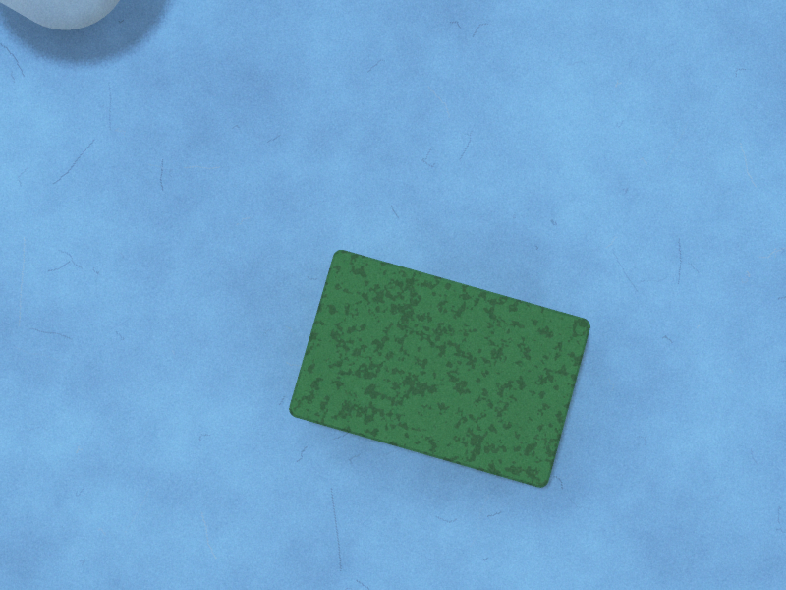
If I'm looking through this camera, how far away is the sponge at column 440, row 368? 38.4 centimeters.
Quick sanity check: the spot at pixel column 309, row 306 more than 20 centimeters out from the camera? Yes.
Can you tell how far the spot at pixel column 380, row 75 is from the camera? 42.6 centimeters.
Could you check if the spot at pixel column 629, row 565 is closer to the camera than 78 centimeters? Yes.
Estimate how far from the lens the spot at pixel column 151, row 249 is. 42.2 centimeters.
I need the actual distance from the spot at pixel column 151, row 249 to the spot at pixel column 309, row 306, not the on-screen one. 7.1 centimeters.
Range to the spot at pixel column 318, row 525? 41.4 centimeters.
